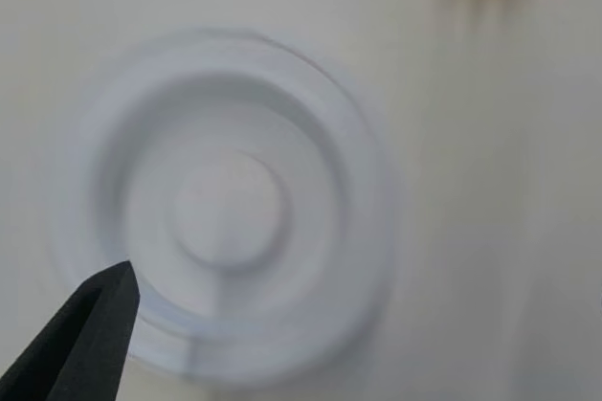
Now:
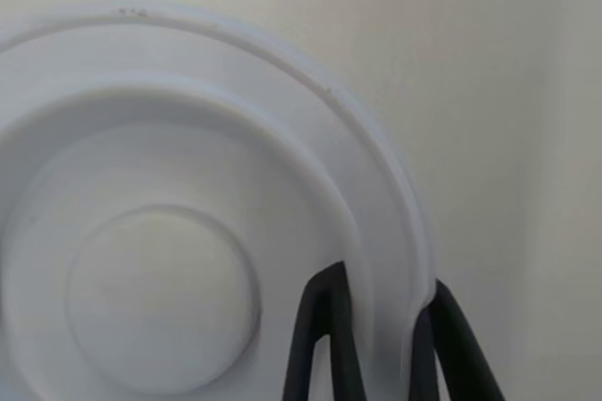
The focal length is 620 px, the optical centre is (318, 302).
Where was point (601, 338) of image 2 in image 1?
[590, 312]
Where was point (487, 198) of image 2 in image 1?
[518, 205]
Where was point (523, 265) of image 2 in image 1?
[538, 253]
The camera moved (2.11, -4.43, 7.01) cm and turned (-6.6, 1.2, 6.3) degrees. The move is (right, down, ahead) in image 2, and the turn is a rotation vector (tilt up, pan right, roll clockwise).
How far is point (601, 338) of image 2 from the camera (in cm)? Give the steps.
In image 1: (590, 312)
Lens distortion: small
Without the rotation = (590, 312) rotated by (6.6, -1.2, -6.3) degrees = (572, 211)
Shift in y = 211 − 338 = -127 px
Pixels from centre = 211 − 302 = -91 px
Depth = (focal length × move down − pixels from centre × move ahead) ÷ shift = (620 × (-4.43) − (-91) × 7.01) ÷ (-127) = (-2746.6 − (-637.91)) ÷ (-127) = -2108.69 ÷ (-127) = 16.6 cm
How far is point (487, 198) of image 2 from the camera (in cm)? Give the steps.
In image 1: (518, 205)
Lens distortion: small
Without the rotation = (518, 205) rotated by (6.6, -1.2, -6.3) degrees = (493, 110)
Shift in y = 110 − 198 = -88 px
Pixels from centre = 110 − 302 = -192 px
Depth = (focal length × move down − pixels from centre × move ahead) ÷ shift = (620 × (-4.43) − (-192) × 7.01) ÷ (-88) = (-2746.6 − (-1345.92)) ÷ (-88) = -1400.68 ÷ (-88) = 15.9 cm
